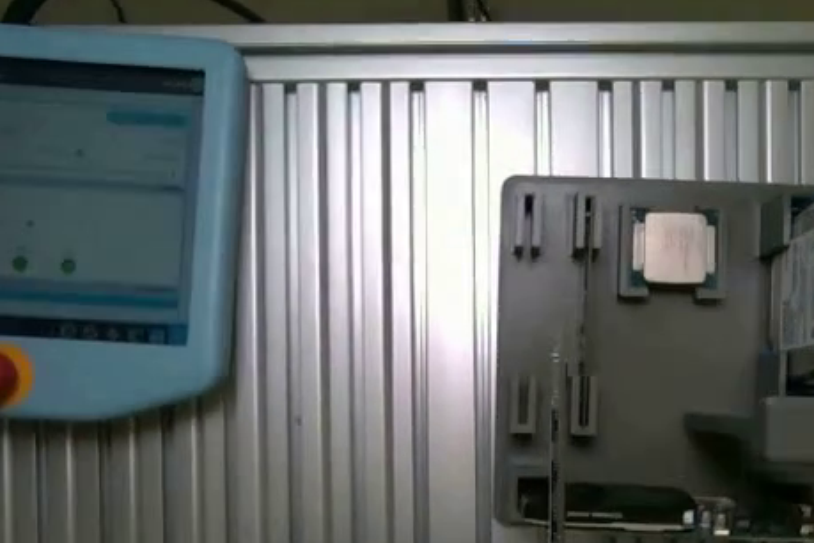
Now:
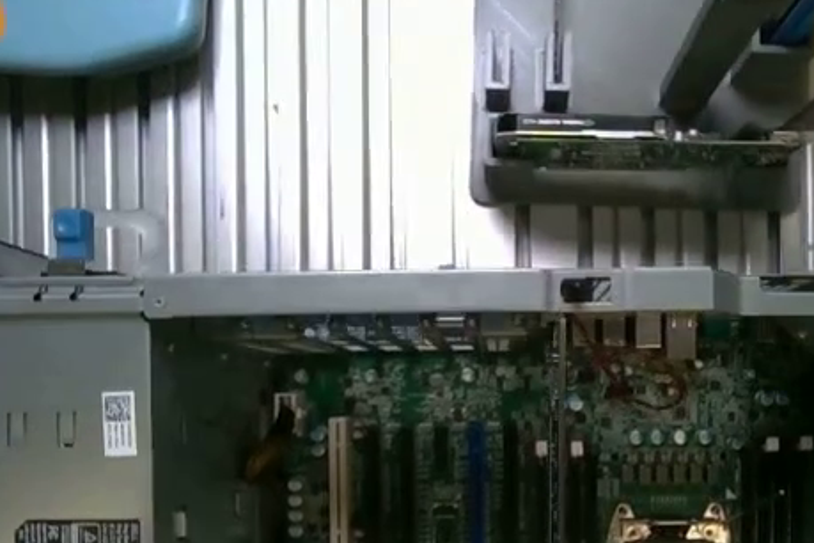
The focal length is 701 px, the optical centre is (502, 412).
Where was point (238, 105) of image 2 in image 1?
[261, 426]
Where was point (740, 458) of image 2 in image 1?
out of view
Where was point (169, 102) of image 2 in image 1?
[192, 422]
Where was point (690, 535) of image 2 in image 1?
out of view
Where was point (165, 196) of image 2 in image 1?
[189, 516]
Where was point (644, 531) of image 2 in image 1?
out of view
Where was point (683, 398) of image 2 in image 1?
out of view
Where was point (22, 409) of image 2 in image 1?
out of view
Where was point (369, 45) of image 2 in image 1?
[392, 365]
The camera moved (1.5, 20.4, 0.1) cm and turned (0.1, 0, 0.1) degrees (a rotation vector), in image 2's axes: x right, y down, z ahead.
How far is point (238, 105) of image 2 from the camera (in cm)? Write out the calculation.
In image 1: (261, 426)
Lens distortion: small
With the camera's turn undone = (261, 426) rotated by (-0.1, 0, -0.1) degrees = (261, 428)
Shift in y = 428 − 105 = 323 px
Pixels from centre = 428 − 412 = 16 px
Depth = (focal length × move down − pixels from centre × move ahead) ÷ shift = (701 × 20.4 − 16 × 0.1) ÷ 323 = (14300.4 − 1.6) ÷ 323 = 14298.8 ÷ 323 = 44.3 cm
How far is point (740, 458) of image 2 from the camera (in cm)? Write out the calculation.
In image 1: out of view, so can't triangulate
Estimated depth ≈ 42.4 cm
